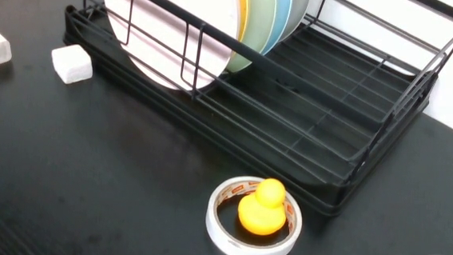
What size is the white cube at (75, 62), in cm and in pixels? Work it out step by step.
Actual size ≈ 4.2 cm
Edge pixels: (54, 68), (90, 59)
Apparent size = √((90 − 54)² + (68 − 59)²) = 37 px
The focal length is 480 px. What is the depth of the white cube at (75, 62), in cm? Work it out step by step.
Distance = focal length × actual size ÷ apparent size = 480 × 4.2 ÷ 37 = 54.5 cm
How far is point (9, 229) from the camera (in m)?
0.425
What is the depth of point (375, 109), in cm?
62.7
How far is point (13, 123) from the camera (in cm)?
50.8
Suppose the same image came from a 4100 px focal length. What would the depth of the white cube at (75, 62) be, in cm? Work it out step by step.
Distance = focal length × actual size ÷ apparent size = 4100 × 4.2 ÷ 37 = 465.4 cm
